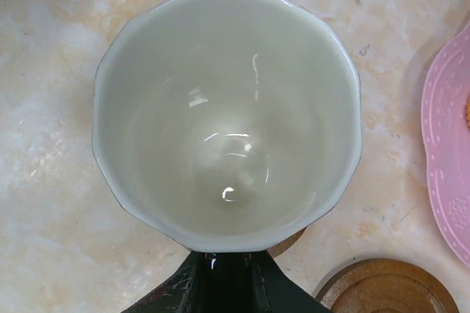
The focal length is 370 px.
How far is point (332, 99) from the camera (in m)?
0.114
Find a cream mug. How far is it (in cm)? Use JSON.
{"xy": [228, 125], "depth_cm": 14.1}
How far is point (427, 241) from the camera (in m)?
0.268
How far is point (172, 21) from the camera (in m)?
0.115
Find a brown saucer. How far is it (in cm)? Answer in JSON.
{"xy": [381, 287], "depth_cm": 25.5}
